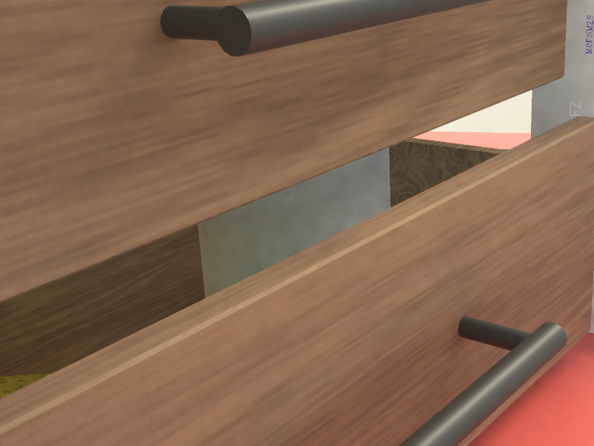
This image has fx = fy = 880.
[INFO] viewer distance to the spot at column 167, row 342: 0.208 m.
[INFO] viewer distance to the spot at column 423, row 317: 0.300 m.
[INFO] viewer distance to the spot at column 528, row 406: 0.396 m.
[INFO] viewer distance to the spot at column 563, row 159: 0.370 m.
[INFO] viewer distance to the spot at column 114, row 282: 0.472 m.
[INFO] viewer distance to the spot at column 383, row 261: 0.274 m.
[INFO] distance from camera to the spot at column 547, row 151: 0.355 m.
